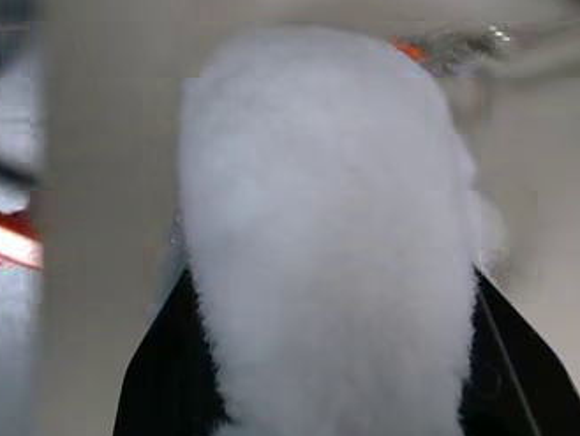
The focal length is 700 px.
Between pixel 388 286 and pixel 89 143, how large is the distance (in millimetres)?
72

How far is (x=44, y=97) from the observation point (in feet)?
0.385

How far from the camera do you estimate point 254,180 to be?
0.066m

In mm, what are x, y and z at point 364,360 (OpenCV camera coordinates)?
(6, 12, 62)

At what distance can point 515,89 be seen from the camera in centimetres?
11.9

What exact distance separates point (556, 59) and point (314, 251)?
7.5cm

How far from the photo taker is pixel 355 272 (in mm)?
64

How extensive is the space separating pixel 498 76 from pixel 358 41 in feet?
0.151

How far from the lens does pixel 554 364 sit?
6.8 centimetres

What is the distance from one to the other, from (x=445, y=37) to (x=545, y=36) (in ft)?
0.055

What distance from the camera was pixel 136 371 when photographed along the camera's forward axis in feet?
0.209

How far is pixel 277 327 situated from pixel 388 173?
19 millimetres

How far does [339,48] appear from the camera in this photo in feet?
0.250

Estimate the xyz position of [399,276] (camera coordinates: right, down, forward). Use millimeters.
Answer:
(10, 5, 65)

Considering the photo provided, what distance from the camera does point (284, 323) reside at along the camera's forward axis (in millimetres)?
61

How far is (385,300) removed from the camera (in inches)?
2.51

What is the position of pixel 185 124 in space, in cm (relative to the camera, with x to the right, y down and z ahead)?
(-1.1, -1.0, 7.4)
